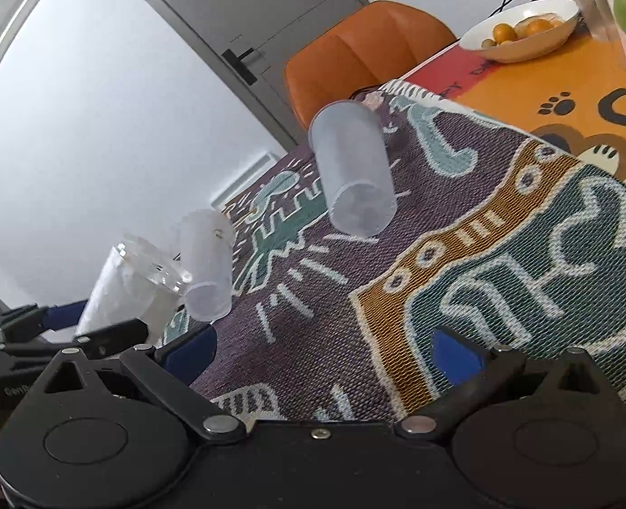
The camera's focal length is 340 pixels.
How far is pixel (298, 285) from me, looking through this camera? [cm] Number only. 30.8
Estimate the distance between the camera and pixel (239, 18). [cm] Number only. 138.7
Please estimate how far pixel (234, 139) lies from pixel (418, 232). [cm] Number only. 168.7
How far is pixel (234, 139) from me, looking through this camera? [cm] Number only. 172.5
I want to know how far pixel (474, 255) is from the camera. [cm] Number only. 19.1
Order pixel (261, 228) and pixel (418, 232) by distance to the camera: which is closest? pixel (418, 232)
